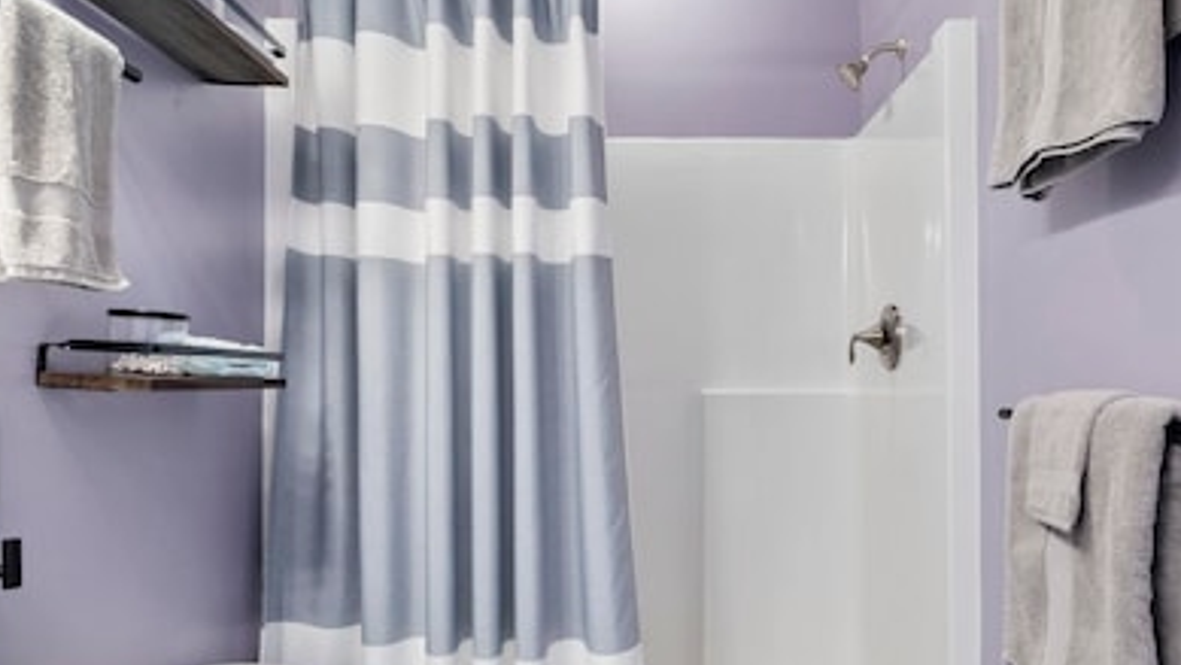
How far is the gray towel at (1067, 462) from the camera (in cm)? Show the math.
Edge pixels: (1086, 390), (1041, 526)
Actual size ≈ 18.8 cm
Apparent size = sqrt((1086 - 1041)^2 + (526 - 390)^2) = 143 px
Focal length ≈ 830 px
Distance from the camera = focal length * actual size / apparent size = 830 * 18.8 / 143 = 109.1 cm
